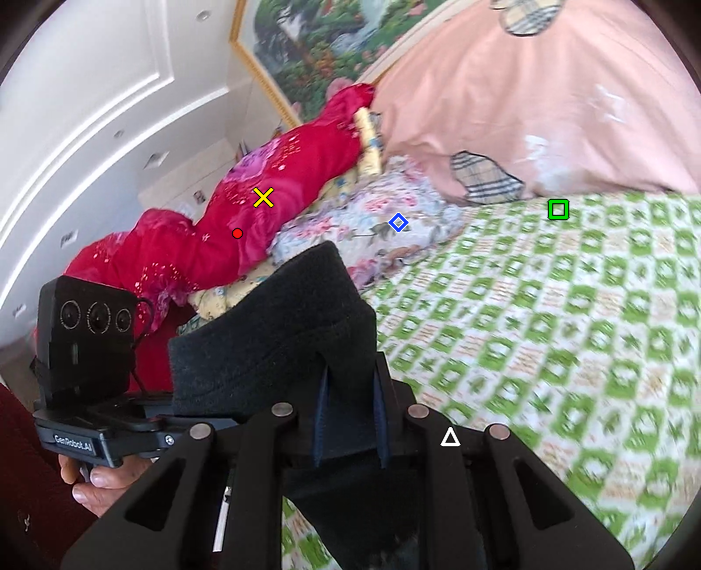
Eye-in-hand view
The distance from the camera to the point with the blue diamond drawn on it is 22.3 inches.
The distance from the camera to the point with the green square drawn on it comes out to 12.8 inches.
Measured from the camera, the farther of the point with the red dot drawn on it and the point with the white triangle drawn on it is the point with the red dot drawn on it.
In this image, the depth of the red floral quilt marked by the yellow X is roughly 21.5 inches.
